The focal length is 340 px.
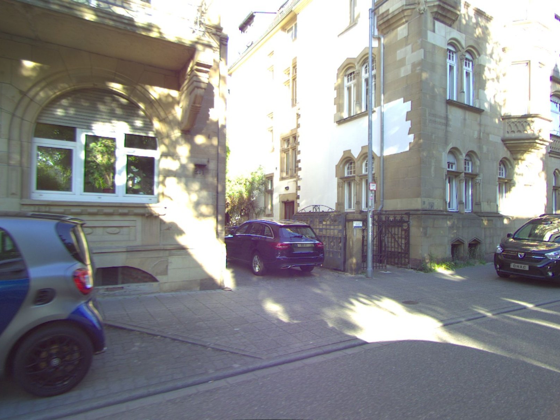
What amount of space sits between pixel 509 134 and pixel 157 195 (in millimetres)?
13257

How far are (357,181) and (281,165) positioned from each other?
6.59 metres

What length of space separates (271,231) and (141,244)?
3.46m

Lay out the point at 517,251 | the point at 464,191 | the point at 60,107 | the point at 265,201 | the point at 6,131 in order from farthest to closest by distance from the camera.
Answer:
the point at 265,201, the point at 464,191, the point at 517,251, the point at 60,107, the point at 6,131

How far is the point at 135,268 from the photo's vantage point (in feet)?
21.5

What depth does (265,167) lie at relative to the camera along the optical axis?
20457 mm

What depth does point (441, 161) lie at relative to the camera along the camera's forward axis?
11.5 metres

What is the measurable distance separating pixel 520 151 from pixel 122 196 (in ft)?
48.0

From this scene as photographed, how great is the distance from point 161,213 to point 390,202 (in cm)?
800

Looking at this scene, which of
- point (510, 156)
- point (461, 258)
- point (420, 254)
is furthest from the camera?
point (510, 156)

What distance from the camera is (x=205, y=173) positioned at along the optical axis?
7.17 metres

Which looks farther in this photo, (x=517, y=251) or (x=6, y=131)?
(x=517, y=251)

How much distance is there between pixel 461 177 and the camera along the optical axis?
1263 cm

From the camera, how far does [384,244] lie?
11.9 metres

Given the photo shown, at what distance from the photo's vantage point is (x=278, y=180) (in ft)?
62.9

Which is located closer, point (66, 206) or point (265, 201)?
point (66, 206)

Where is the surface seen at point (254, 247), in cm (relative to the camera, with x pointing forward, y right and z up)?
(960, -71, -101)

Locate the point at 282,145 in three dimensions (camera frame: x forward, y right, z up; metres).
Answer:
(19.15, 0.11, 3.45)

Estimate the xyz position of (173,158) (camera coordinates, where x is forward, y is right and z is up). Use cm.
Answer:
(682, -213, 99)

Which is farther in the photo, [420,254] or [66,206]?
[420,254]

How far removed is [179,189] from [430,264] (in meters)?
8.12

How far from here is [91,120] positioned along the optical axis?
20.7ft

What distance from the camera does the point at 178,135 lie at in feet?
22.5
